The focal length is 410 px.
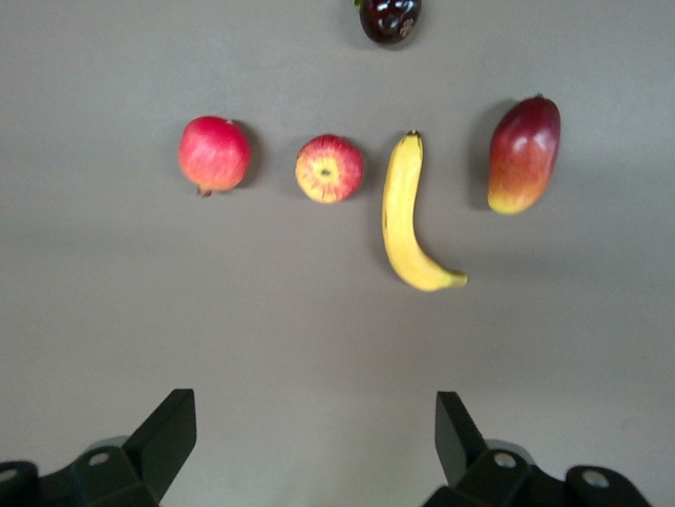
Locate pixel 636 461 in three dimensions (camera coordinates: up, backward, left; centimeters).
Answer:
(-28.5, -57.1, -41.6)

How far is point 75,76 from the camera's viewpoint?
47.3 cm

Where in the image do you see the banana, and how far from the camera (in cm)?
(406,227), 46.1 cm

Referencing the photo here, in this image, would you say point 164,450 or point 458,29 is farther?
point 458,29

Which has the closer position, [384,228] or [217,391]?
[384,228]

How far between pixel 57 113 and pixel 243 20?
25.4cm

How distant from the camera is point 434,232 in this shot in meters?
0.498

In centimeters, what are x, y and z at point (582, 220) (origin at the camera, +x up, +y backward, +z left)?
(4.4, -47.8, -28.5)

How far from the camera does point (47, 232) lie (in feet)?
1.756

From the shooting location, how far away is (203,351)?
22.53 inches

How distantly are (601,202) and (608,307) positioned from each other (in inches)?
5.35

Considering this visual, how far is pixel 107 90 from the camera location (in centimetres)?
47.5

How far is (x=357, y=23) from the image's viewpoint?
436mm

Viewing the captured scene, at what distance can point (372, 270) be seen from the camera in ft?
1.700

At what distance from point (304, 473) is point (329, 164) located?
1.556 feet

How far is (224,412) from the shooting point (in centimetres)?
60.1

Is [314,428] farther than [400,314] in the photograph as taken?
Yes

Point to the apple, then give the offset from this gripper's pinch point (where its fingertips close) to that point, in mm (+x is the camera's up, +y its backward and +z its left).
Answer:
(329, 168), offset (154, -257, 1)

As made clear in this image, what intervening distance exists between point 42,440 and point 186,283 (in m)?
0.382
